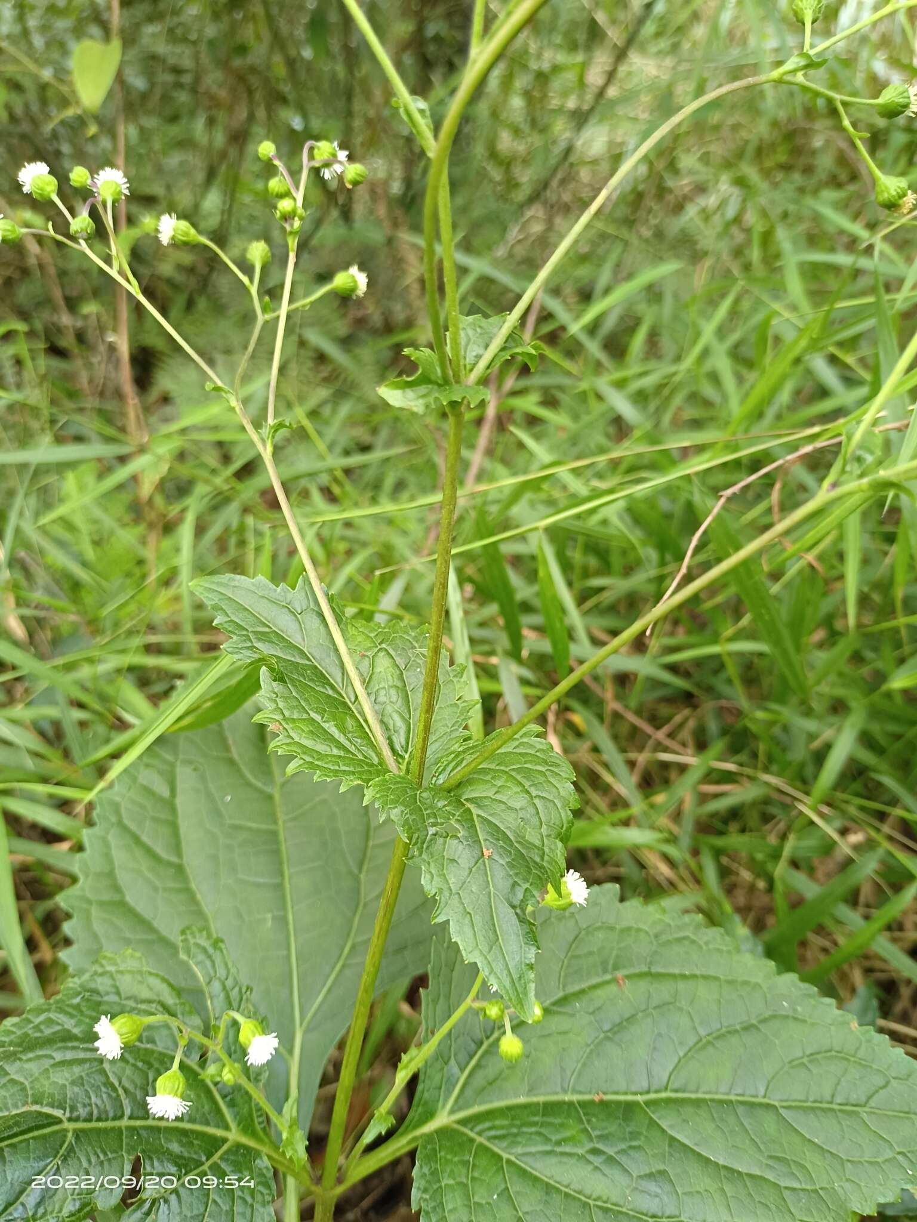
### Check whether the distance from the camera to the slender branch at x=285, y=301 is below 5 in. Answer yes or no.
No.

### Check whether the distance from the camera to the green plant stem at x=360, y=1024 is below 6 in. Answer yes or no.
No.

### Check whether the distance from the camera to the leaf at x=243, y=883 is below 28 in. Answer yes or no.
Yes.

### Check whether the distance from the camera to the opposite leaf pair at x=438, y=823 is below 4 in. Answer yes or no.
No.

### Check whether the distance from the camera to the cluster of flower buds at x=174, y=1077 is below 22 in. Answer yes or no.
Yes.

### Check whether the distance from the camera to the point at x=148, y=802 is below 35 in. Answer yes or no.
Yes.

